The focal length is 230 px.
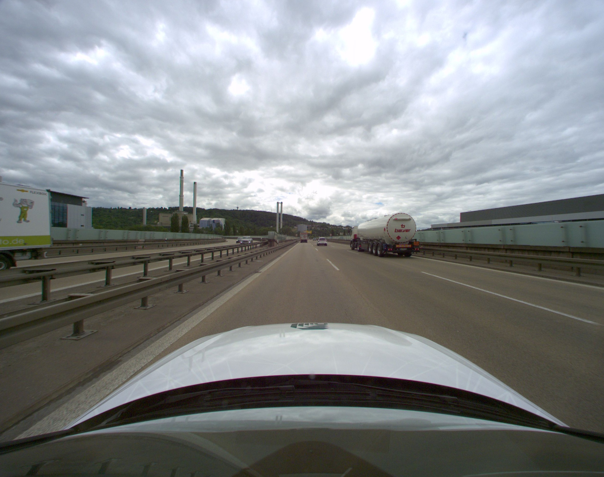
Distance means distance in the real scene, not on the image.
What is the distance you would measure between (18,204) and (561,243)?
2186 centimetres

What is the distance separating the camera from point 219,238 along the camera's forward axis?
225ft

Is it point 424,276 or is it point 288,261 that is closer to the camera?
point 424,276

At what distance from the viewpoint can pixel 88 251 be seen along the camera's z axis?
20580 mm

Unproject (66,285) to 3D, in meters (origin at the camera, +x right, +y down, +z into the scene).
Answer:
(-6.54, 1.29, 6.17)

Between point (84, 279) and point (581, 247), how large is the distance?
17928 millimetres

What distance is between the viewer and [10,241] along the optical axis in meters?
8.34

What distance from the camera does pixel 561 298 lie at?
18.3 feet

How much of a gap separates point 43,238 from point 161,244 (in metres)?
21.8

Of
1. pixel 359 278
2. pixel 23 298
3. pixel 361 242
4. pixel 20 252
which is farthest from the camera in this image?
pixel 361 242

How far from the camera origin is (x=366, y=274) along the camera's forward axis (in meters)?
9.29

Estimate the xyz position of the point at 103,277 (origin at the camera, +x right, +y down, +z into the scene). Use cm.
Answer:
(-652, 129, 727)

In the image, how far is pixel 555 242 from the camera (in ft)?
32.4

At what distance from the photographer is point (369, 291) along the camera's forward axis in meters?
6.42

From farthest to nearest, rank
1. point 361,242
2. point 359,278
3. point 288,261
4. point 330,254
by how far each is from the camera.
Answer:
point 361,242, point 330,254, point 288,261, point 359,278

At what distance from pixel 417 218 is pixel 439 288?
10819 millimetres

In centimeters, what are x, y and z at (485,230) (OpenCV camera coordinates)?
(1100, -40, 1390)

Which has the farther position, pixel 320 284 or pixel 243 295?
pixel 320 284

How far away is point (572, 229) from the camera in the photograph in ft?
30.1

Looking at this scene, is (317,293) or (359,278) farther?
(359,278)

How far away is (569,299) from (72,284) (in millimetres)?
12735

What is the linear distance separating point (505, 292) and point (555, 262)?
16.4 ft

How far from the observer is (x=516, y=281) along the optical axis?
25.1 feet
